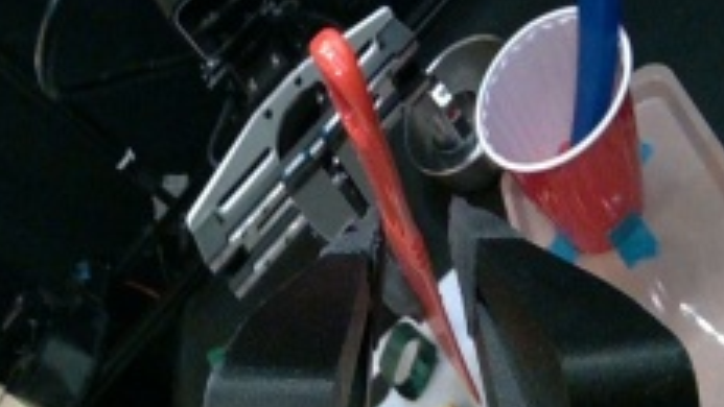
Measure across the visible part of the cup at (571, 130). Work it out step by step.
Real size ≈ 9.1 cm
Opposite edges: (481, 138), (634, 125)
Size in the image = √((634 − 481)² + (138 − 125)²) = 154 px
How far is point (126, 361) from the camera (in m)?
0.717
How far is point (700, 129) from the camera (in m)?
0.338
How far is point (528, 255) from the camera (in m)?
0.104
